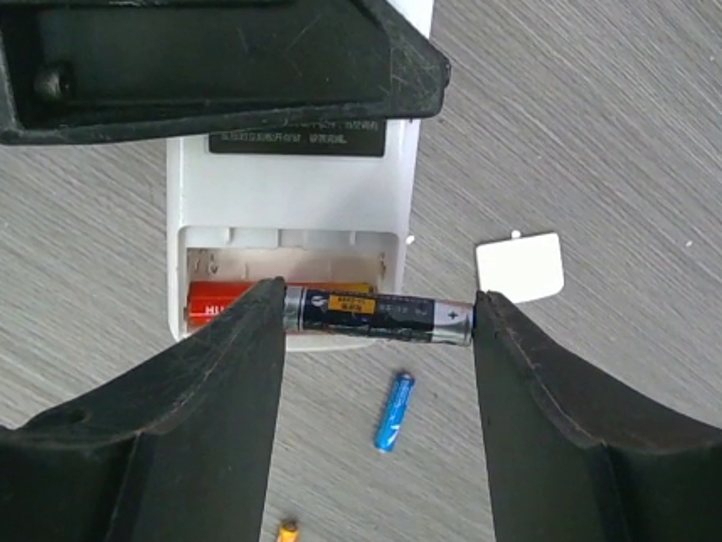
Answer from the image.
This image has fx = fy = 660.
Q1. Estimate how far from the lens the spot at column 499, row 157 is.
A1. 341 mm

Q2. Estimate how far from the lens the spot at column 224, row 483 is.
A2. 96 mm

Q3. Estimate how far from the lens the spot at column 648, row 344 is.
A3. 388 mm

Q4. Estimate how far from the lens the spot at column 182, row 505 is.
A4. 77 mm

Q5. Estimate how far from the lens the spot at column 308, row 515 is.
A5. 369 mm

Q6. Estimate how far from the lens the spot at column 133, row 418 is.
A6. 75 mm

